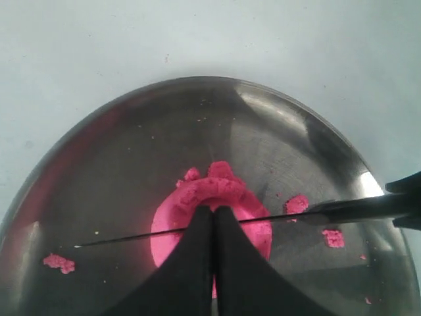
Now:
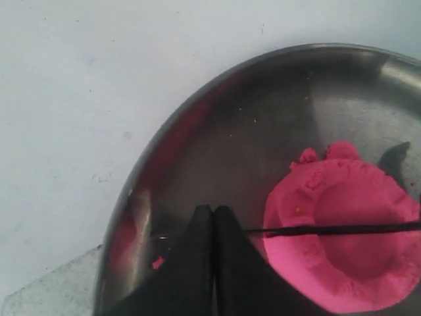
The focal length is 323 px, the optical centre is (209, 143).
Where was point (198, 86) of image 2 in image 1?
[103, 103]
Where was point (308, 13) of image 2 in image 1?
[208, 49]
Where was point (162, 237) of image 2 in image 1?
[53, 236]
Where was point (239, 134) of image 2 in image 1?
[136, 149]
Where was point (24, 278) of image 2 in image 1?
out of view
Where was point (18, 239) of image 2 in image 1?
out of view
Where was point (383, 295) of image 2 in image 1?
hidden
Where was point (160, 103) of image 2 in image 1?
[64, 116]
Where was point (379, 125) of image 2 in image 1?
[253, 148]
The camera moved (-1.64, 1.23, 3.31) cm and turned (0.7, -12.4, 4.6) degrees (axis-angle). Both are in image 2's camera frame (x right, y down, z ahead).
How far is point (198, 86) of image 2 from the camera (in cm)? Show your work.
Match in image 1: (103, 103)
Lens distortion: small
Without the rotation = (103, 103) rotated by (-0.7, 12.4, -4.6) degrees = (174, 114)
Parallax in y = 114 - 86 = 28 px
Pixels from centre = 114 - 143 = -29 px
Depth = (focal length · move down - pixels from centre · move ahead) / parallax = (323 · 1.23 - (-29) · 3.31) / 28 = (397.29 - (-95.99)) / 28 = 493.28 / 28 = 17.6 cm
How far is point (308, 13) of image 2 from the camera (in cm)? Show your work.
Match in image 1: (208, 49)
Lens distortion: small
Without the rotation = (208, 49) rotated by (-0.7, 12.4, -4.6) degrees = (271, 49)
Parallax in x = 271 - 308 = -37 px
Pixels from centre = 271 - 209 = 62 px
Depth = (focal length · move right - pixels from centre · move ahead) / parallax = (323 · (-1.64) - 62 · 3.31) / (-37) = (-529.72 - 205.22) / (-37) = -734.94 / (-37) = 19.9 cm
